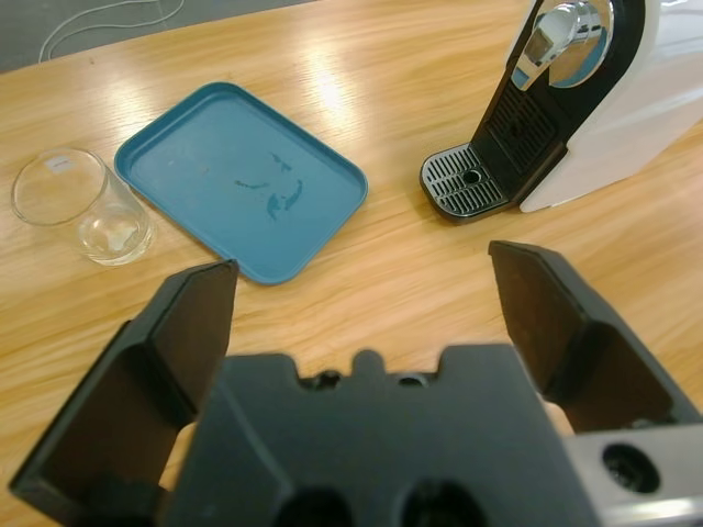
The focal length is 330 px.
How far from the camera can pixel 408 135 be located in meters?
0.39

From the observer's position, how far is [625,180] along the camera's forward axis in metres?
0.40

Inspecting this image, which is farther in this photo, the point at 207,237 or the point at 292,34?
the point at 292,34

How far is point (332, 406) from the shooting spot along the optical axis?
51mm

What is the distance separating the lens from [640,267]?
357 millimetres

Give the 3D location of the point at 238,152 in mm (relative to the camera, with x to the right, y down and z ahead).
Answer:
(-134, -149, 365)

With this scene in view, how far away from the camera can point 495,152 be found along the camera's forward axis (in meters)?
0.33

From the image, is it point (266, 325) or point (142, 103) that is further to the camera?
point (142, 103)

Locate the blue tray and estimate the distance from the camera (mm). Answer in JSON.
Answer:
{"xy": [243, 181], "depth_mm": 353}

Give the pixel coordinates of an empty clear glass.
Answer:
(82, 210)

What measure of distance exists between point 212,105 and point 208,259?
198mm

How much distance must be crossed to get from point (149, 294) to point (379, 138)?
299 millimetres

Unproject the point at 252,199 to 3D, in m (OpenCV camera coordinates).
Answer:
(-0.114, -0.091, 0.346)

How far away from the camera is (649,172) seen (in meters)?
0.41

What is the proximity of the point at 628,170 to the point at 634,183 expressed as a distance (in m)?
0.04

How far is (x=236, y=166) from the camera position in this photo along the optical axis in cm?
35.9

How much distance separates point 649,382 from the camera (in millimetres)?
62

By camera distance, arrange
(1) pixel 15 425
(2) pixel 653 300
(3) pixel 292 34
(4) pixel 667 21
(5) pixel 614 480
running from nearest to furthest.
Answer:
(5) pixel 614 480
(4) pixel 667 21
(1) pixel 15 425
(2) pixel 653 300
(3) pixel 292 34

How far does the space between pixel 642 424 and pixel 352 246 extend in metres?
0.29
